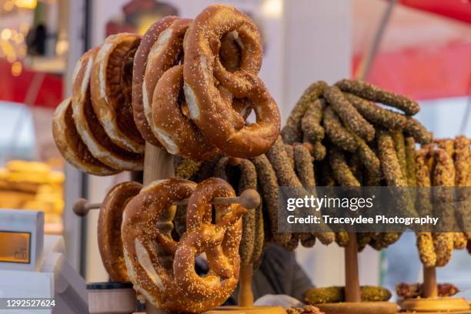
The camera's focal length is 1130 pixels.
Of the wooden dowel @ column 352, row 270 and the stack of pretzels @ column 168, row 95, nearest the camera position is the stack of pretzels.
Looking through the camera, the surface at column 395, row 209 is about 1.78 m away.
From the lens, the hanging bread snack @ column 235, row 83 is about 1.52 m away.
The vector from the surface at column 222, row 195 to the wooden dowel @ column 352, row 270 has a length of 0.40 m.
